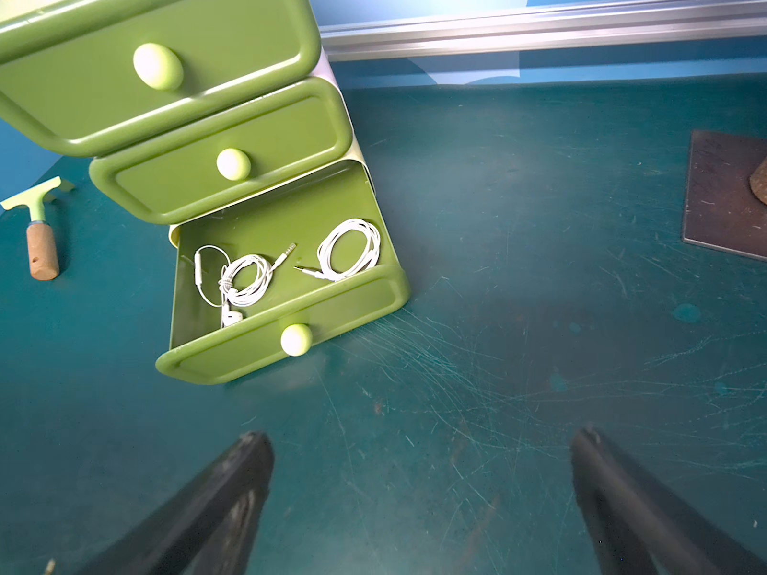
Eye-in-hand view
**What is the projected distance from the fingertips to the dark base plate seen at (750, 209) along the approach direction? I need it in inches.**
9.2

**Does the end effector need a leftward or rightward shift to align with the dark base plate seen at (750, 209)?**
right

